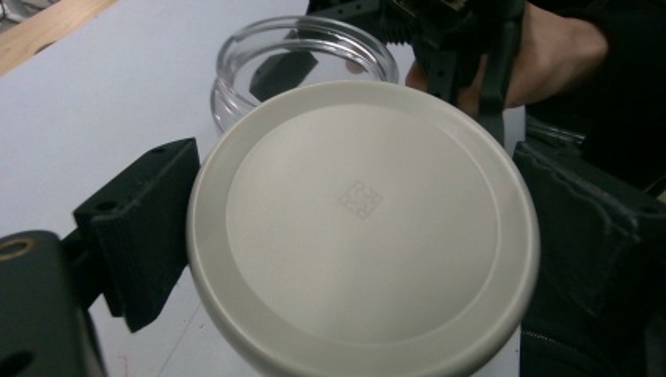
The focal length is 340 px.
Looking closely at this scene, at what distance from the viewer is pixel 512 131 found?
329 millimetres

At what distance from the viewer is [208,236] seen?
7.6cm

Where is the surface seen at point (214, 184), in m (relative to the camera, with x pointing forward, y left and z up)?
(0.082, 0.028, 0.001)

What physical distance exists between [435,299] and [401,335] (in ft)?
0.035

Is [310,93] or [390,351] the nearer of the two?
[390,351]

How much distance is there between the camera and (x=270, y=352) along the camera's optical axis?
6.4 centimetres

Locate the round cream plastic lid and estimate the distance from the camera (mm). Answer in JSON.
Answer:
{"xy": [362, 228], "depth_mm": 78}

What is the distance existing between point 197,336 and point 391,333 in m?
0.181

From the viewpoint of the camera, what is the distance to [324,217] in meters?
0.079

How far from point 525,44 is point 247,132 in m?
0.155

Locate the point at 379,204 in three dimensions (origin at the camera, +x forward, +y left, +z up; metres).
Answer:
(0.081, -0.011, -0.004)

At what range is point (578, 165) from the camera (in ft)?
0.259

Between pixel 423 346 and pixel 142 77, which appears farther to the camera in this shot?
pixel 142 77

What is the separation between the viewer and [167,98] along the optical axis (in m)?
0.334

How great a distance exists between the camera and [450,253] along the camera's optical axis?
76 millimetres

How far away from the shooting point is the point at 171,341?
206mm

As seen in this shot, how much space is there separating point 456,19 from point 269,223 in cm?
12.3

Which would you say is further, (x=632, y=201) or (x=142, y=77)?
(x=142, y=77)
